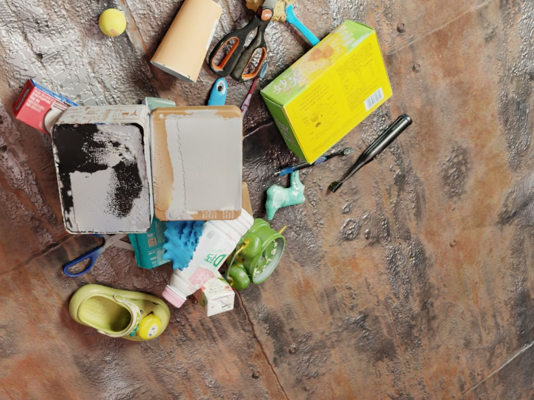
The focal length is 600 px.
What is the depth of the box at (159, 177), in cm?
85.4
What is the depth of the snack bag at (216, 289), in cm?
112.5
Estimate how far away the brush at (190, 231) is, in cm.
96.7
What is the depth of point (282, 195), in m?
1.11
